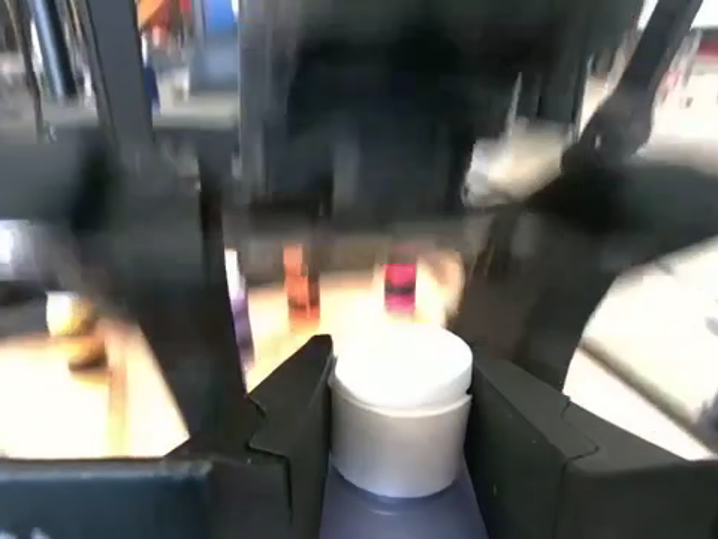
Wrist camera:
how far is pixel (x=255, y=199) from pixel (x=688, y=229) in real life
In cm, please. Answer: about 9.8 cm
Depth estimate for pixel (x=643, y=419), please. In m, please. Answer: about 0.371 m
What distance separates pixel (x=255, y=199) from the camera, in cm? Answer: about 10.9 cm
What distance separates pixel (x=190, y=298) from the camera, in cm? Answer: about 9.0 cm
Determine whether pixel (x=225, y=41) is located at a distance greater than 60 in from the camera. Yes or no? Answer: no
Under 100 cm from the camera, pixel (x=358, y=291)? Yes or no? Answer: yes
